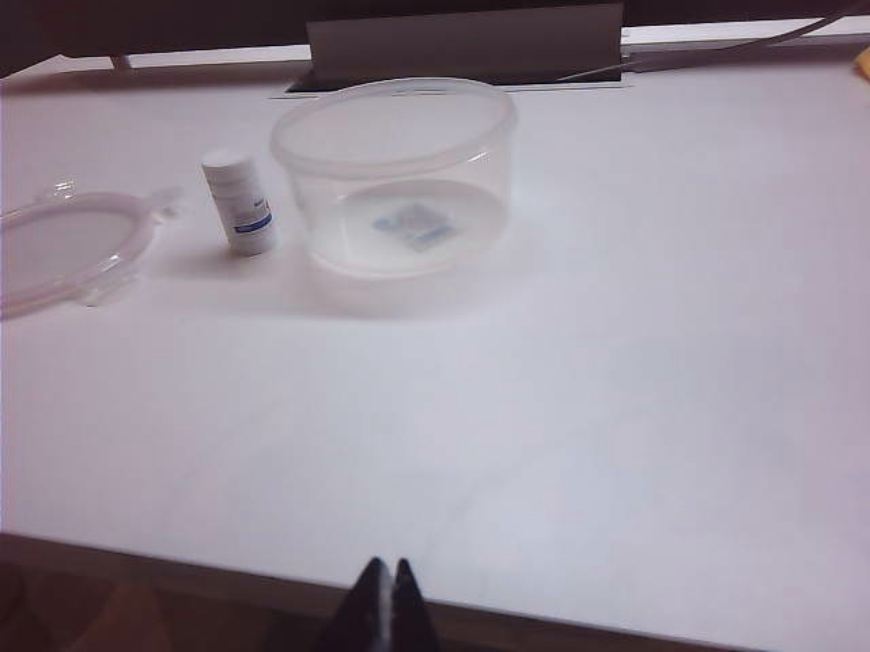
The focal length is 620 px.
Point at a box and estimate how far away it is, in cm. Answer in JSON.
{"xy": [394, 175], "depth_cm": 32.5}
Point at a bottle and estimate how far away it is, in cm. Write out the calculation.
Position in the image: (239, 204)
Edge pixels: (222, 151), (259, 253)
Size in pixels = sqrt((259 - 222)^2 + (253 - 151)^2) = 109 px
Physical size: about 6.8 cm
Depth = focal length * physical size / size in pixels = 620 * 6.8 / 109 = 38.7 cm
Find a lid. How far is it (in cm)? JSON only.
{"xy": [63, 245], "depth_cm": 44.4}
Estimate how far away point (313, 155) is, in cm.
35.1
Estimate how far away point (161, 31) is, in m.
0.798
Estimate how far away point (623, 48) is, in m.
0.691
